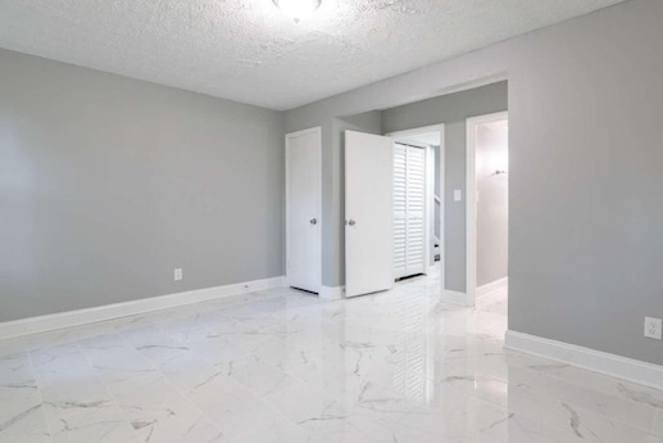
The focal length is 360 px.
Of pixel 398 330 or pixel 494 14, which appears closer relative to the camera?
pixel 494 14

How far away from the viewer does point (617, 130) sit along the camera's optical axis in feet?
7.43

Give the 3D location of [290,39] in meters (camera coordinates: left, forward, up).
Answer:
(0.32, 2.75, 1.41)

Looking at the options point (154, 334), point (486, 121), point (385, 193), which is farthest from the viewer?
point (385, 193)

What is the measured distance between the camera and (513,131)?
2.72 m

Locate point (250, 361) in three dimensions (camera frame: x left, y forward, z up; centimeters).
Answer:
(57, 261, -99)

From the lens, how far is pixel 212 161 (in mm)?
4281

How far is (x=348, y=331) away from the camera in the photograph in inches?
126

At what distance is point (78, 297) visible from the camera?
11.3 ft

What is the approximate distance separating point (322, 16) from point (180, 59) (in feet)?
4.93

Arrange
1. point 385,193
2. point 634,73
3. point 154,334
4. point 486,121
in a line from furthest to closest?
point 385,193, point 486,121, point 154,334, point 634,73

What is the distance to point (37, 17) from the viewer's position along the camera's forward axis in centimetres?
249

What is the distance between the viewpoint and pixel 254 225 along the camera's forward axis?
4.68 m

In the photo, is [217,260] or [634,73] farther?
[217,260]

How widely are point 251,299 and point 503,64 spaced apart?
3.46 meters

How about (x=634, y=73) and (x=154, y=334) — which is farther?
(x=154, y=334)

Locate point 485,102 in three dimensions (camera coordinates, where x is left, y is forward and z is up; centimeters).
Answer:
(-166, 378, 128)

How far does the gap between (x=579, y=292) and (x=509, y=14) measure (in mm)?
1946

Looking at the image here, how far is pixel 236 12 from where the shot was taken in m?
2.36

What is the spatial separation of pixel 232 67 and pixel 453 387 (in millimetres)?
3168

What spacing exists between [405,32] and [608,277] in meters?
2.19

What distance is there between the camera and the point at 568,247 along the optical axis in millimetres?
2500

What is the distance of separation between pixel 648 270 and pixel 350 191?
2.79 m
